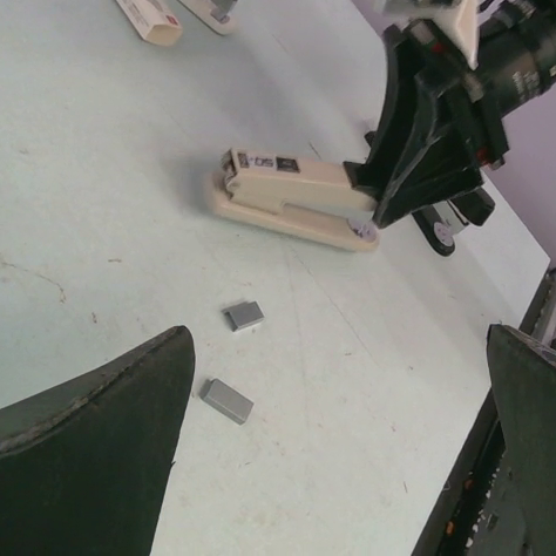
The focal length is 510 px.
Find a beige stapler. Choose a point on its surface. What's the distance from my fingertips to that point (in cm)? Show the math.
Where the fingertips would meet: pixel (339, 336), depth ≈ 14.9 cm
Beige stapler: pixel (289, 195), depth ≈ 32.9 cm
Ahead = object depth − fingertip depth = 32.9 − 14.9 = 18.0 cm
Right of the fingertips ≈ -3.5 cm
Down from the fingertips ≈ -7.0 cm
Distance = √(ahead² + right² + down²) = √(18.0² + (-3.5)² + (-7.0)²) = 19.6 cm
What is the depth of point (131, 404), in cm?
10.5
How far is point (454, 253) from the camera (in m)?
0.531
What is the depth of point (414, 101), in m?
0.329
